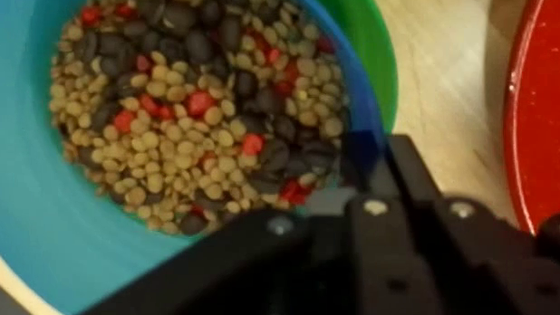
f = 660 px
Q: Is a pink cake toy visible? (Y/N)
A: N
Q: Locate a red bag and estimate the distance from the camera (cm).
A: Not in frame
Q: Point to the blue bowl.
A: x=9, y=116
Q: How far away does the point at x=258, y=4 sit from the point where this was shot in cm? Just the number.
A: 19.8
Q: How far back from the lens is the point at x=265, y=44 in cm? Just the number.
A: 20.4
